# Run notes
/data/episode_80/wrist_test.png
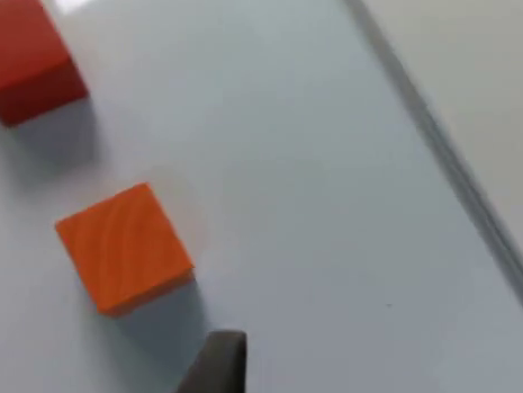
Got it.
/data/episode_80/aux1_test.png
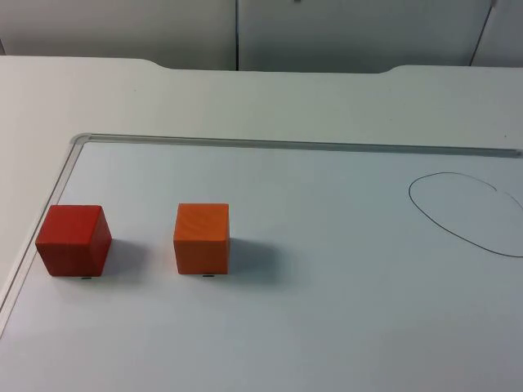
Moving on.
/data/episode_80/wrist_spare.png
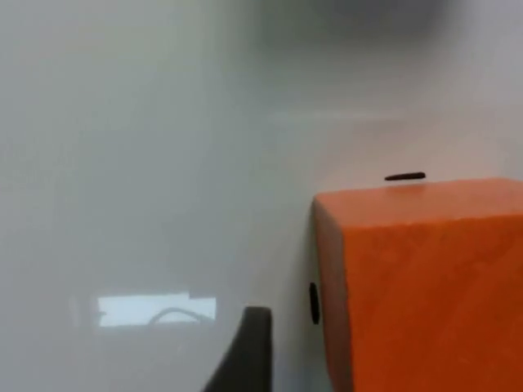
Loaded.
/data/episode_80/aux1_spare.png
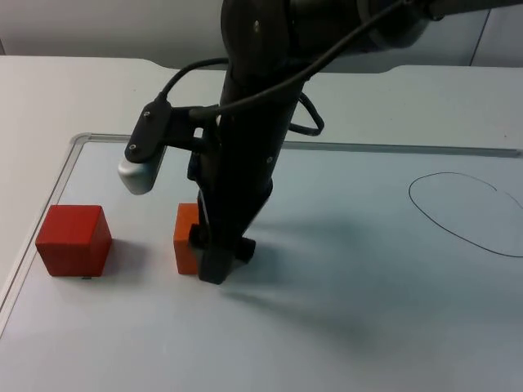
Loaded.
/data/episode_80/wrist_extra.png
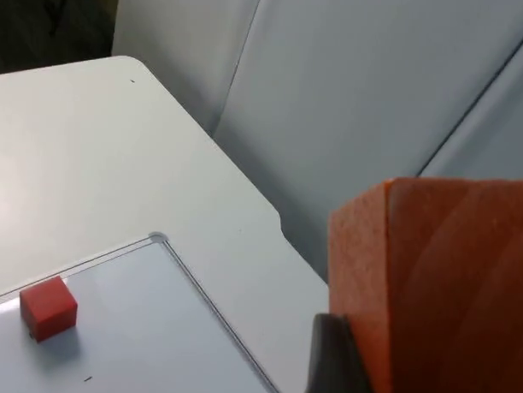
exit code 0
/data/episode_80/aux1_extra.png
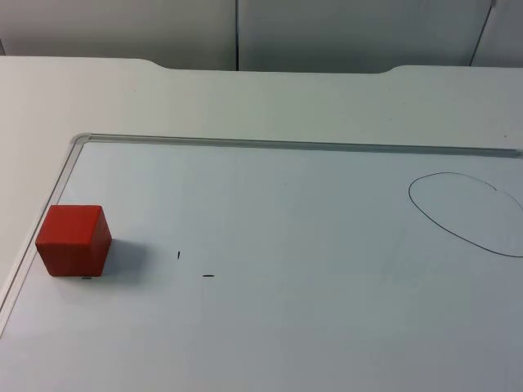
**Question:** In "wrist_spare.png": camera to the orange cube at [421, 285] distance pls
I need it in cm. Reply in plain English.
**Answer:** As far as I can tell, the orange cube at [421, 285] is 8.2 centimetres from the camera.

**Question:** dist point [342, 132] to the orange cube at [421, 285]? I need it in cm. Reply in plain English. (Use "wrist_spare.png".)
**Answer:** Between point [342, 132] and the orange cube at [421, 285], the distance is 6.0 centimetres.

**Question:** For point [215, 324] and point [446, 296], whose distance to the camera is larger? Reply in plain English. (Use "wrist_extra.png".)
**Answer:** Of point [215, 324] and point [446, 296], the one with the larger depth is point [215, 324].

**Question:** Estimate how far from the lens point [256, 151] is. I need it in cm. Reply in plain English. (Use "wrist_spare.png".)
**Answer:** The z-distance from the camera to point [256, 151] is 13.2 centimetres.

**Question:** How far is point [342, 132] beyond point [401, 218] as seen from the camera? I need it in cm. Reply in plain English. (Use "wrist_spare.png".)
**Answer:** Along the optical axis, point [342, 132] is offset behind point [401, 218] by 4.7 centimetres.

